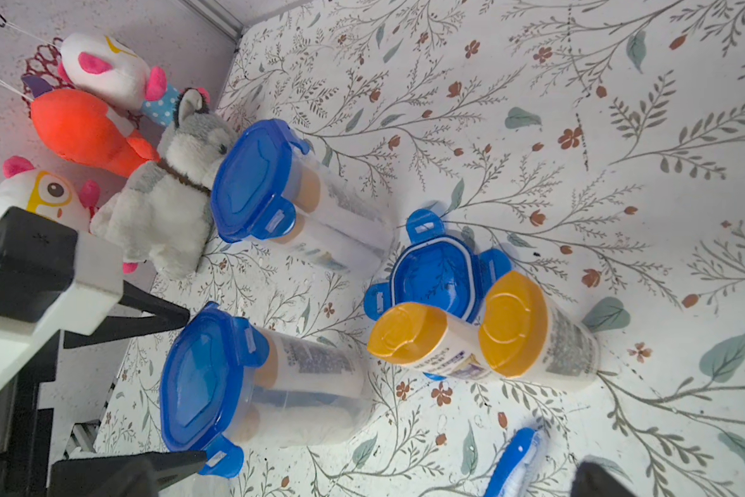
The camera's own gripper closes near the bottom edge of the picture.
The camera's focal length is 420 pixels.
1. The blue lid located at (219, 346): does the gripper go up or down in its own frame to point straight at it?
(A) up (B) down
B
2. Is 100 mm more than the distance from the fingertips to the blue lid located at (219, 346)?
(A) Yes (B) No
B
